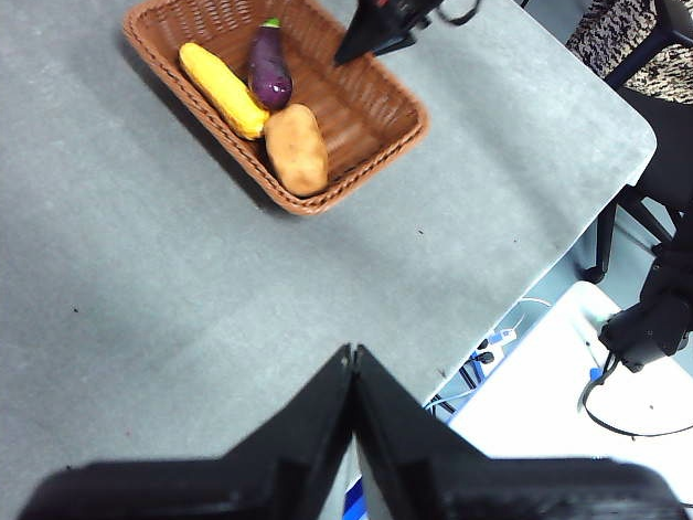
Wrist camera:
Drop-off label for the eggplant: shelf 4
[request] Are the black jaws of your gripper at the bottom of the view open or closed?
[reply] They look closed.
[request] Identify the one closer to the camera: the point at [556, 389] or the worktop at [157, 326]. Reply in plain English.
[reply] From the camera's viewpoint, the closer of the point at [556, 389] and the worktop at [157, 326] is the worktop at [157, 326].
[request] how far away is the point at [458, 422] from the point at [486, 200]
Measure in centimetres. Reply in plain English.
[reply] The actual distance between the point at [486, 200] and the point at [458, 422] is close to 28.2 cm.
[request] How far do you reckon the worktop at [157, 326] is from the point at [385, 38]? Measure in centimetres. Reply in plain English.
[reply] The vector from the worktop at [157, 326] to the point at [385, 38] has a length of 33.9 cm.
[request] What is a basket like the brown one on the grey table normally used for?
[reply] It is normally used for holding or carrying things such as food.
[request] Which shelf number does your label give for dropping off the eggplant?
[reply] Shelf 4
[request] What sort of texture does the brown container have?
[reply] It has a woven, wicker-like texture.
